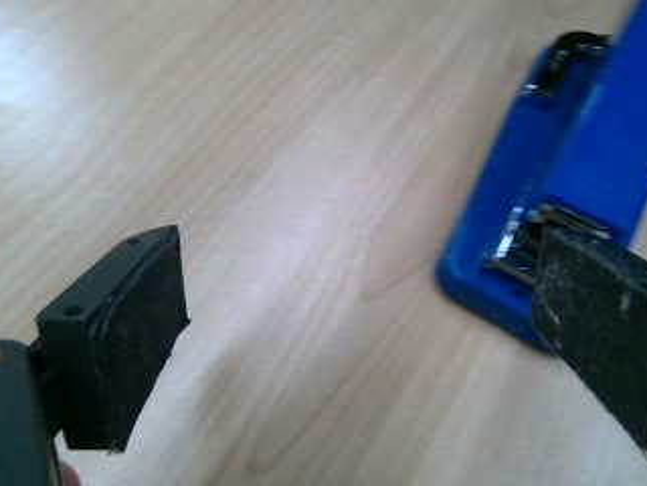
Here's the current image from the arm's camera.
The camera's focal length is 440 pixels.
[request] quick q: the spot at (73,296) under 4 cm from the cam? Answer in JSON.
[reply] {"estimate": false}
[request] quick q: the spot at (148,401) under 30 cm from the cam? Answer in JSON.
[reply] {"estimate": true}
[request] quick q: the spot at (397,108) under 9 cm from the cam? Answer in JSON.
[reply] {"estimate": false}
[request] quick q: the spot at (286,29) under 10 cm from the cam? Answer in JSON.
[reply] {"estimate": false}
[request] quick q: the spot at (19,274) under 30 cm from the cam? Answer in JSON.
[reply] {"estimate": true}
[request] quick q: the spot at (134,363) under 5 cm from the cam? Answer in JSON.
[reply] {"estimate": false}
